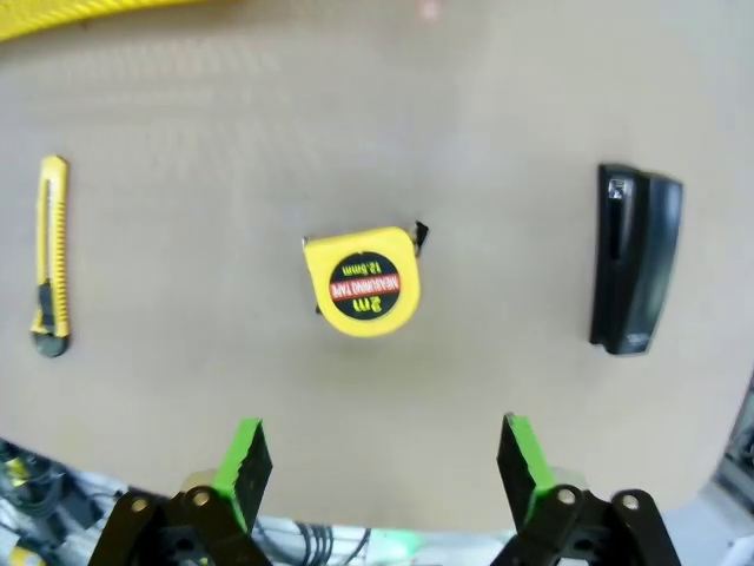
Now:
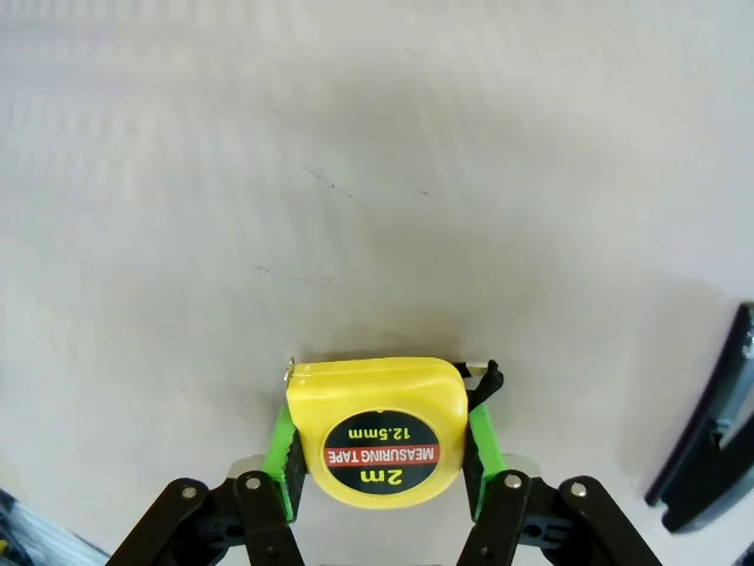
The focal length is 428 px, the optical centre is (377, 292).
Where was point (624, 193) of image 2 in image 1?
[476, 108]
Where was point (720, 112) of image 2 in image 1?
[535, 44]
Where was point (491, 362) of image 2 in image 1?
[418, 223]
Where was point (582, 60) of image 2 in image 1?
[429, 42]
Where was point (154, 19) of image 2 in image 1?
[187, 68]
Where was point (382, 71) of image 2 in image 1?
[319, 75]
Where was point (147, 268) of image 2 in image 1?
[200, 211]
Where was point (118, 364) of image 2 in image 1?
[180, 287]
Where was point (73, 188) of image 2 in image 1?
[145, 173]
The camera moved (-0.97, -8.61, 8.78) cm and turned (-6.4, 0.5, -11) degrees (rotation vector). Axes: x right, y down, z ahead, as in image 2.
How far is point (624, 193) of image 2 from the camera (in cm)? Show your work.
Match in image 1: (476, 108)
Lens distortion: too large to triangulate
Estimated depth ≈ 13.3 cm
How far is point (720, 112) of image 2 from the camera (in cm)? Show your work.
Match in image 1: (535, 44)
Lens distortion: too large to triangulate
Estimated depth ≈ 12.0 cm
